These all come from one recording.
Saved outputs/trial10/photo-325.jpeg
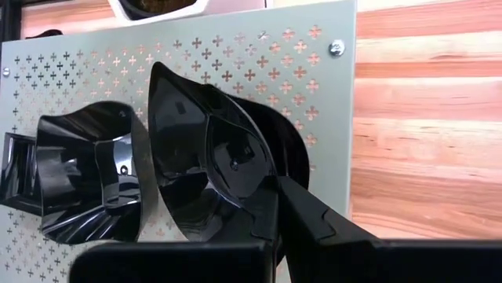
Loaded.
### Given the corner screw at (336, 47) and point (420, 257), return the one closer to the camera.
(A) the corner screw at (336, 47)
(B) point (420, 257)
B

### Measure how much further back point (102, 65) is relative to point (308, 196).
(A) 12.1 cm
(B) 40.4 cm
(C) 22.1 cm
A

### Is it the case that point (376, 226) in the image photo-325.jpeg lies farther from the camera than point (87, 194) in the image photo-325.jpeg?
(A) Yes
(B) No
A

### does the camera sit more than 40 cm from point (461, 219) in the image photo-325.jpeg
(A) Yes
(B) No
B

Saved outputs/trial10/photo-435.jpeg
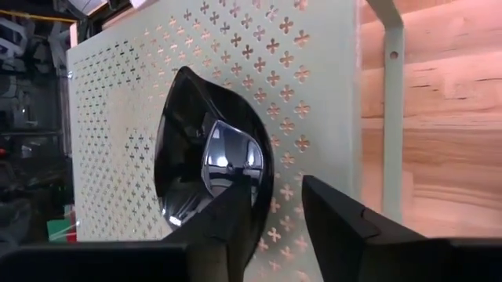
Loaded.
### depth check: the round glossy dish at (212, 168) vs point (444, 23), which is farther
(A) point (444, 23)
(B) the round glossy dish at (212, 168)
A

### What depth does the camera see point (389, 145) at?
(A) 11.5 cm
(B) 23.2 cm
B

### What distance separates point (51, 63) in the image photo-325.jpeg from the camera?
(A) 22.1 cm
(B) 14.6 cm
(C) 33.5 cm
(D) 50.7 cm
A

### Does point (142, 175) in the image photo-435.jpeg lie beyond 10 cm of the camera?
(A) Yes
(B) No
A

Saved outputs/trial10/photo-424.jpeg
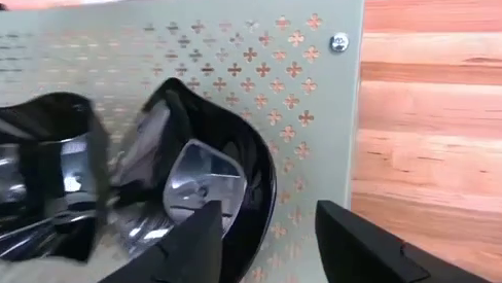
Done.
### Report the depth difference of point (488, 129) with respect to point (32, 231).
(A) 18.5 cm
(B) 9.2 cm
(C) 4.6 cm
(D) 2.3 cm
B

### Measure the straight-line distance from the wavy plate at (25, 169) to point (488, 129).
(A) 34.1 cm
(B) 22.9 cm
A

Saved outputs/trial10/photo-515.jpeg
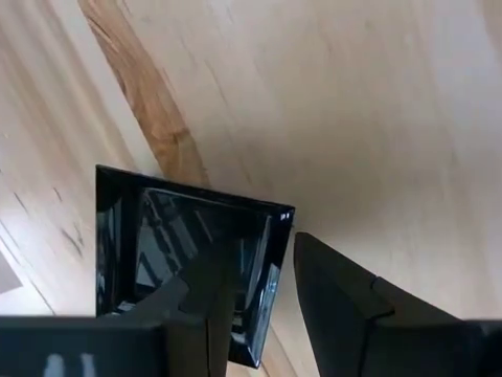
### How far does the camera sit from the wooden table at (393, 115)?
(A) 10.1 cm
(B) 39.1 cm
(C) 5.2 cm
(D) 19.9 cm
A

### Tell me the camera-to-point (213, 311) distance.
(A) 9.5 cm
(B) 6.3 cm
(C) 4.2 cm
B

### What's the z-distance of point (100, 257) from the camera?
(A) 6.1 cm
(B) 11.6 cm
B

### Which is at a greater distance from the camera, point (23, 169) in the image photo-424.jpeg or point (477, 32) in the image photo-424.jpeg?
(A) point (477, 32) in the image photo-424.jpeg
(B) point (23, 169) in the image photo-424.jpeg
A

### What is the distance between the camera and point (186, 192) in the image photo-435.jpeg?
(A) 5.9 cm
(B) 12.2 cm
B

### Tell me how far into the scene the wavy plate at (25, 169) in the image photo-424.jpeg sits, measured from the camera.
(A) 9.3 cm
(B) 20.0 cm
B

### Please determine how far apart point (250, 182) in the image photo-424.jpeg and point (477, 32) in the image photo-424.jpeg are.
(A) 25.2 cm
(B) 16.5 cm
A

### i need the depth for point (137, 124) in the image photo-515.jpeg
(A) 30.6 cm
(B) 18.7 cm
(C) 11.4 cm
C

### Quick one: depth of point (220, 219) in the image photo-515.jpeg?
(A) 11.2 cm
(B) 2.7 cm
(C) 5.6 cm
A

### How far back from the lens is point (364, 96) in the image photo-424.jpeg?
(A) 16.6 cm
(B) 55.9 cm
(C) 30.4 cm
C

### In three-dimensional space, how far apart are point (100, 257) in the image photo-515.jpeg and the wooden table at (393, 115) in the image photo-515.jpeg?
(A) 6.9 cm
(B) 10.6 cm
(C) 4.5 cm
B

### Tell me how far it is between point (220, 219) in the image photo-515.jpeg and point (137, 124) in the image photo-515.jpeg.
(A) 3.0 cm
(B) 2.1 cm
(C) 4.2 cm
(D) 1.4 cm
C

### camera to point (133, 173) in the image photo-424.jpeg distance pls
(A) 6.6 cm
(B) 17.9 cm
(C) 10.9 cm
B

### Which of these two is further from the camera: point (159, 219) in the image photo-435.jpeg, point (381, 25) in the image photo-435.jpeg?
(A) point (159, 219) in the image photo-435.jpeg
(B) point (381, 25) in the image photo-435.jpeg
B

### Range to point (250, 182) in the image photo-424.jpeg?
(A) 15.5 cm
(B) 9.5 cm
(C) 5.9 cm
A

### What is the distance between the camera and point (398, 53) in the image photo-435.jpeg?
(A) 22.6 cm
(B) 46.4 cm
A

